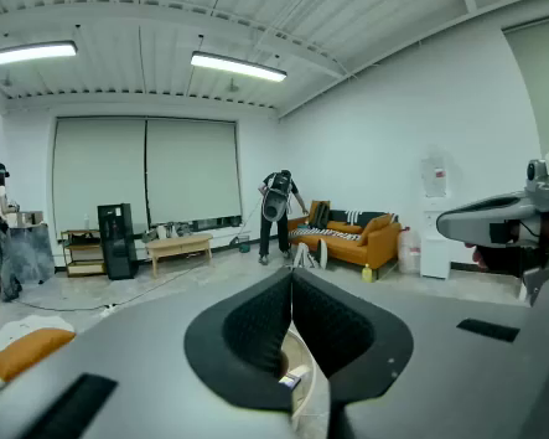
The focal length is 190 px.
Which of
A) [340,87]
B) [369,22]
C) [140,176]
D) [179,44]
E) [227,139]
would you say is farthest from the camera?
[227,139]

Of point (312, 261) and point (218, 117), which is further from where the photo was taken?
point (218, 117)

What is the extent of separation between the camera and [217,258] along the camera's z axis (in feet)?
11.061

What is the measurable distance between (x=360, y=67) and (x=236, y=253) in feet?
12.333

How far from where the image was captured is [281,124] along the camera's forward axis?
13.398 ft

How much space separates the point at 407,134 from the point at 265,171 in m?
2.891

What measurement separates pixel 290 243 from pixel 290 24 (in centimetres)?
333.7

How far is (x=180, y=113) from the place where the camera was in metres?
2.981

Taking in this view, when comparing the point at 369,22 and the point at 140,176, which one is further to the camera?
the point at 140,176

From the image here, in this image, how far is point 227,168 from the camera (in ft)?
12.433

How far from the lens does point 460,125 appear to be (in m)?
1.329

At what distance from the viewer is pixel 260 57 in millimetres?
1977

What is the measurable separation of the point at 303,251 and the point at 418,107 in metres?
2.368

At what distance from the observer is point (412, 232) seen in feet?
6.650

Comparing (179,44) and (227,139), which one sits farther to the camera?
(227,139)

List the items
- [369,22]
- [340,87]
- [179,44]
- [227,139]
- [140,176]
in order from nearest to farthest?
1. [369,22]
2. [179,44]
3. [340,87]
4. [140,176]
5. [227,139]

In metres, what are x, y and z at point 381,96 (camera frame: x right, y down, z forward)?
(1.512, -1.690, 2.016)

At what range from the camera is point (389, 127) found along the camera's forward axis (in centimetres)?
205.7

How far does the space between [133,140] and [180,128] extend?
0.923m

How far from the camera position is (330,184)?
3208mm

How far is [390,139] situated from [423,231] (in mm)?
1277

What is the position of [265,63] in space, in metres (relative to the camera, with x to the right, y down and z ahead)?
(-0.168, -2.219, 2.119)

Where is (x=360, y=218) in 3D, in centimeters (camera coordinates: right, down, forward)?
(129.7, 2.4, 271.5)
